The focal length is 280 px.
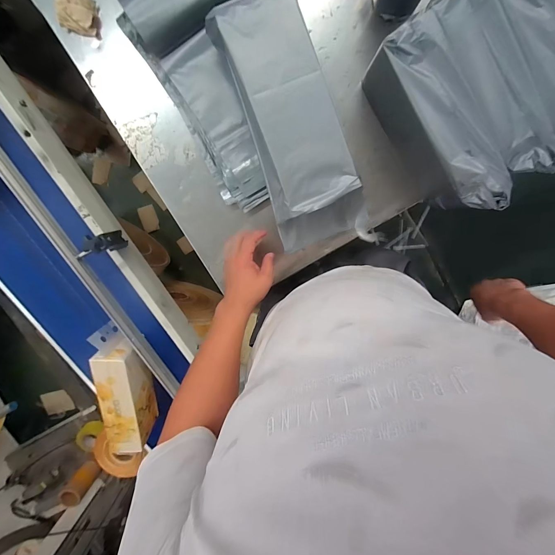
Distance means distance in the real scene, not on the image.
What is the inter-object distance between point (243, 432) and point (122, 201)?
1.505m

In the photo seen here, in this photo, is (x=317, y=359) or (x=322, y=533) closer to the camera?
(x=322, y=533)

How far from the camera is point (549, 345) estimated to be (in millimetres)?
423

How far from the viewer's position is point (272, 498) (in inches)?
7.88

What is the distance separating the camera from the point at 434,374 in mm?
223

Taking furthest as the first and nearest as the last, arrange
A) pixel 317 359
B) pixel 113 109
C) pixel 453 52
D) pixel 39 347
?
1. pixel 39 347
2. pixel 113 109
3. pixel 453 52
4. pixel 317 359

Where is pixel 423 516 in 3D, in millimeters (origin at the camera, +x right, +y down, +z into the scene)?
(77, 126, 154)

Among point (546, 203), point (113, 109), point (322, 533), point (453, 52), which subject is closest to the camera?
point (322, 533)

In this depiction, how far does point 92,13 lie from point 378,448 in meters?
0.829

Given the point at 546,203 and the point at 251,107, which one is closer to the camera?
the point at 251,107

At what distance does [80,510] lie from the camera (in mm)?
1331

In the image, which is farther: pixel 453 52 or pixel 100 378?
pixel 100 378

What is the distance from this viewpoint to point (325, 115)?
1.508 feet

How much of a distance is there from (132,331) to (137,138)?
502mm

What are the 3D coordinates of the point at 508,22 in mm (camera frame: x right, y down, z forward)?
(355, -393, 413)

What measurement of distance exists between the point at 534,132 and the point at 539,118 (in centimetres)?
2.4

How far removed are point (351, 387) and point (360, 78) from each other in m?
0.598

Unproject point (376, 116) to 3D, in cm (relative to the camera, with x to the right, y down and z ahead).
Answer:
(20.2, -32.9, 56.0)

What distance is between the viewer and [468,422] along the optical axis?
0.183m

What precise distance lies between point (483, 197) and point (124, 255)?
0.855 m

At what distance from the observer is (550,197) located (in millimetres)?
1149

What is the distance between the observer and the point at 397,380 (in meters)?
0.231

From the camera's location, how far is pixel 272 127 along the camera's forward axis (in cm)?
46.8
